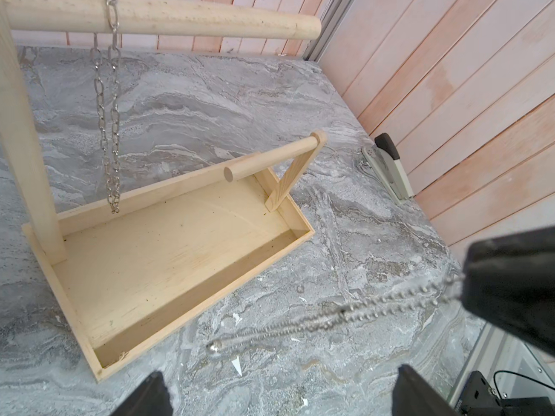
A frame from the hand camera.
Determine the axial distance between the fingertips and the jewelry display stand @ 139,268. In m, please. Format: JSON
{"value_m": 0.198}

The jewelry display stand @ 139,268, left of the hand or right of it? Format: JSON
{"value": "left"}

